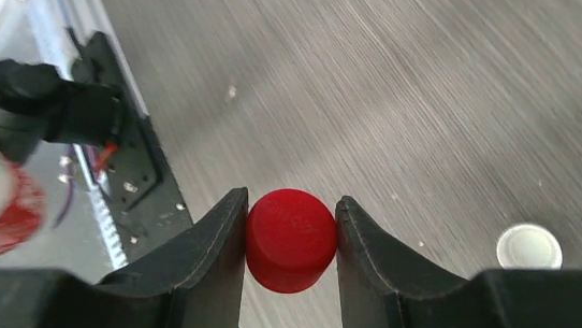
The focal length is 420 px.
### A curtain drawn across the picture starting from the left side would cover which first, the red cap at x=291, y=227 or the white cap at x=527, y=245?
the red cap

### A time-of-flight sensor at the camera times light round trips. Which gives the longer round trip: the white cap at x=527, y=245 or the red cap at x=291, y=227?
the white cap

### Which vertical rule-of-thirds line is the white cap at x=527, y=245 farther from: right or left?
left

